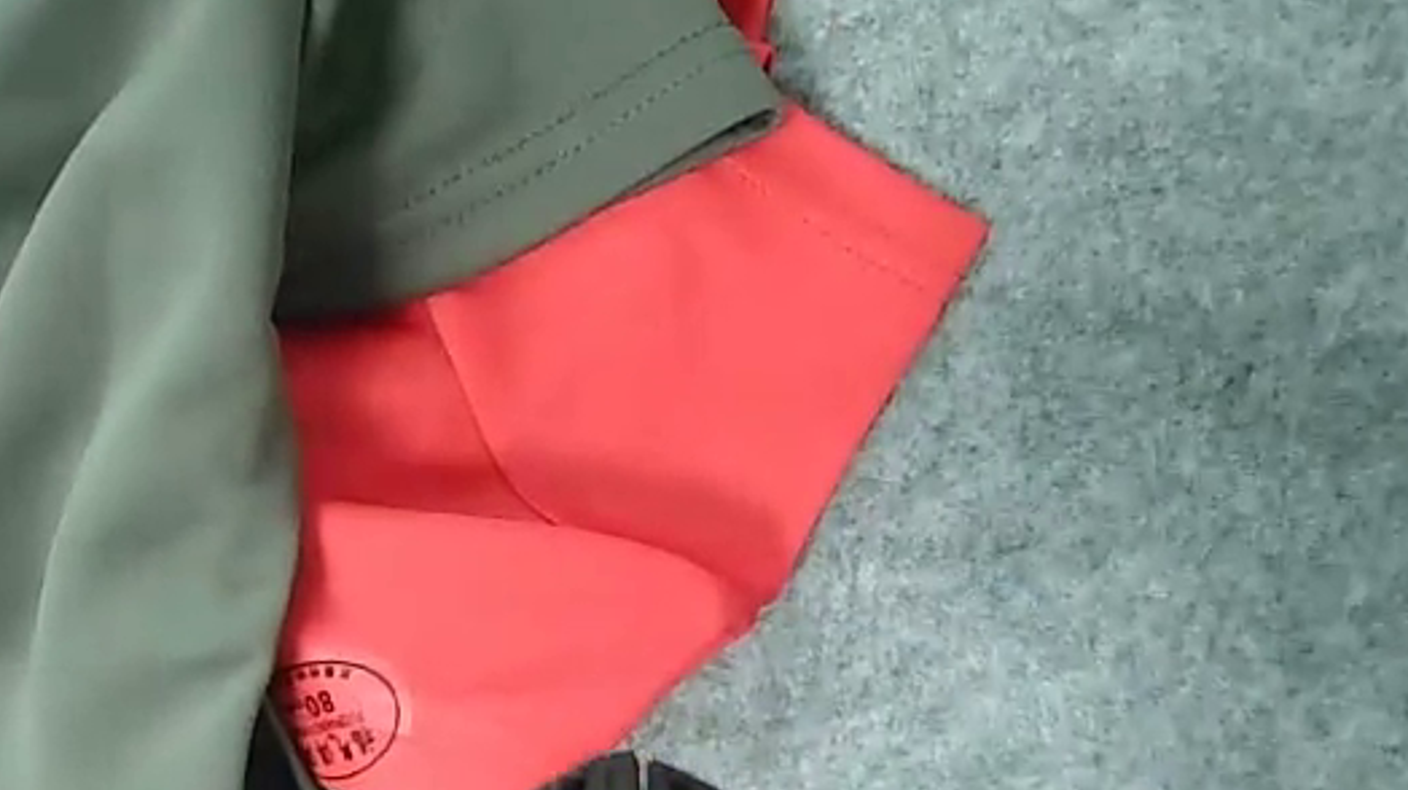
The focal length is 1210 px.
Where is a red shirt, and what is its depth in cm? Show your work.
Position in the image: (611, 447)
Opposite edges: (279, 643), (977, 218)
Apparent span = sqrt((977 - 279)^2 + (643 - 218)^2) = 817 px
Actual span ≈ 15.2 cm
Depth = focal length * actual span / apparent span = 1210 * 15.2 / 817 = 22.5 cm
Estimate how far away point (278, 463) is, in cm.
19.7
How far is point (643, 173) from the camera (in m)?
0.222
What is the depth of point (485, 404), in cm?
22.8
